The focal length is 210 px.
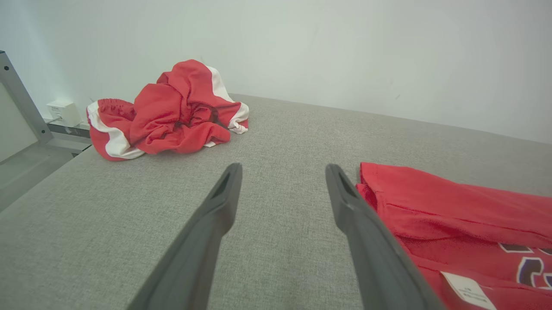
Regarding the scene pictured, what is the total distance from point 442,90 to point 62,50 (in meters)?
1.19

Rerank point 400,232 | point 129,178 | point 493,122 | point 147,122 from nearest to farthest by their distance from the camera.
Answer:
point 400,232
point 129,178
point 147,122
point 493,122

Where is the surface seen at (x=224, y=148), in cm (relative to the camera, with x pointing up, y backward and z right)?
(2.0, -28.0, -7.2)

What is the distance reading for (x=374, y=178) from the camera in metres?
0.23

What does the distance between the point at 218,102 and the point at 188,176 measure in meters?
0.12

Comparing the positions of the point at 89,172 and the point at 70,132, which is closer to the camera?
the point at 89,172

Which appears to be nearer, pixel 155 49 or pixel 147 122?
pixel 147 122

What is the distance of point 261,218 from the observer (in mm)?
202

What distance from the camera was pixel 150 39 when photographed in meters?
0.60

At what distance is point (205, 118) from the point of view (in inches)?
11.56

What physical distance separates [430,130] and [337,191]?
38.8 cm

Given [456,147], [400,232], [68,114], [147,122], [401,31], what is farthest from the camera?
[68,114]

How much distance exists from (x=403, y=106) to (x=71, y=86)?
3.698 feet

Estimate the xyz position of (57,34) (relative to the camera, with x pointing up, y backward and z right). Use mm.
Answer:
(415, -617, -709)

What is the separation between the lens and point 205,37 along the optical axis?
0.58 metres

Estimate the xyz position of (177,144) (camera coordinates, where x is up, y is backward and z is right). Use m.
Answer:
(0.023, -0.253, -0.122)

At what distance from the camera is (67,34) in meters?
0.61

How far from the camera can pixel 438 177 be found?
234 millimetres

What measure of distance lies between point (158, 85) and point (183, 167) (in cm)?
13.5

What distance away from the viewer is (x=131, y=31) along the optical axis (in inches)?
23.20

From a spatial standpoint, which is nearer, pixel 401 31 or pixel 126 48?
pixel 401 31

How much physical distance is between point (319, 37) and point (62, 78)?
895 mm

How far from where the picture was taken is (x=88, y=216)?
0.645 feet
